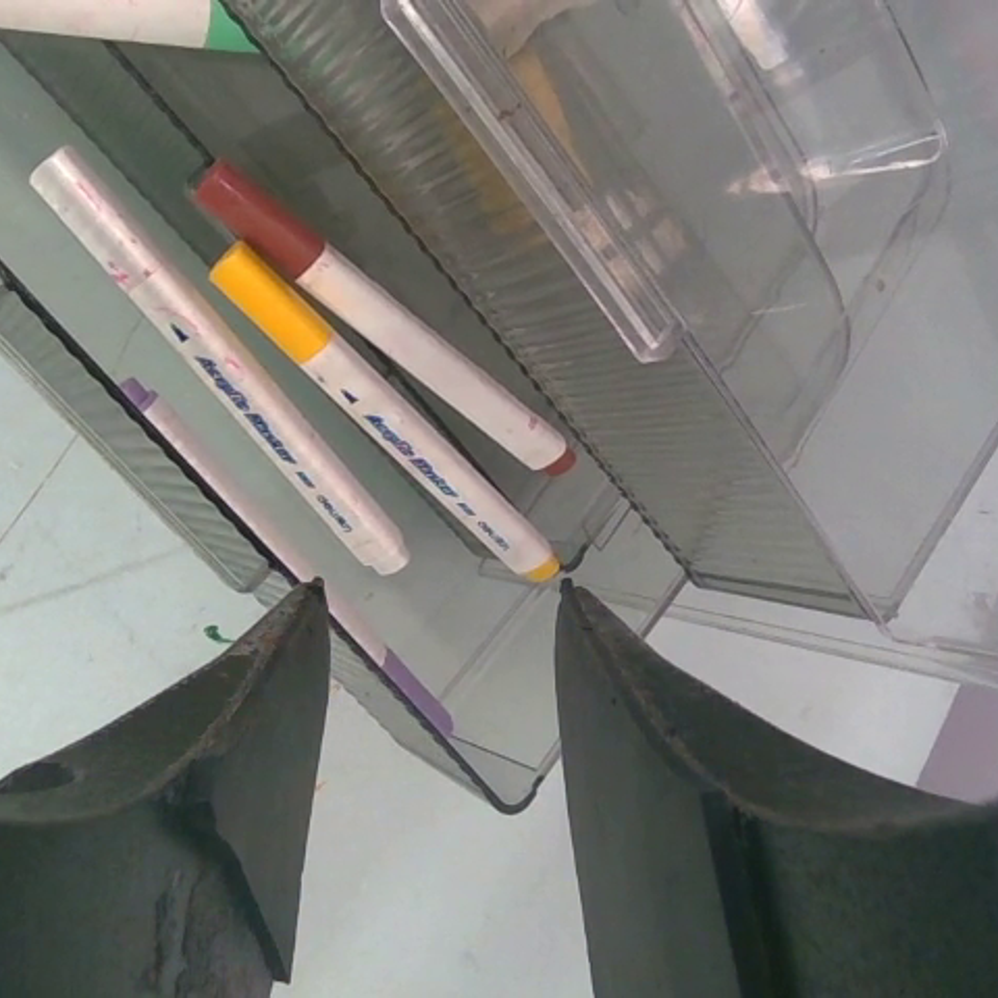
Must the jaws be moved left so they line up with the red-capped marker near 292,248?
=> Yes.
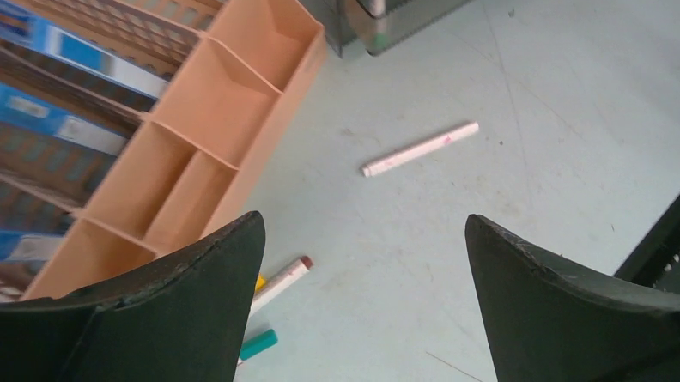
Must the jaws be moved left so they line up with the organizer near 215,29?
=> Yes.
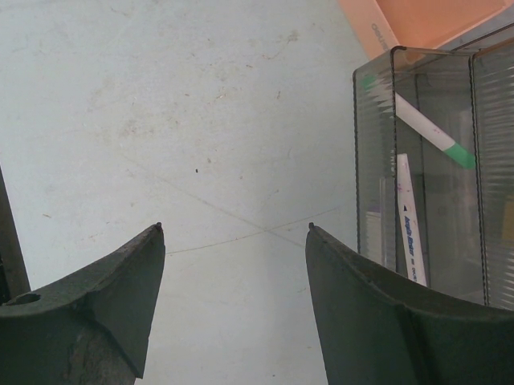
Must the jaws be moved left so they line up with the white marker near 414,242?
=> No.
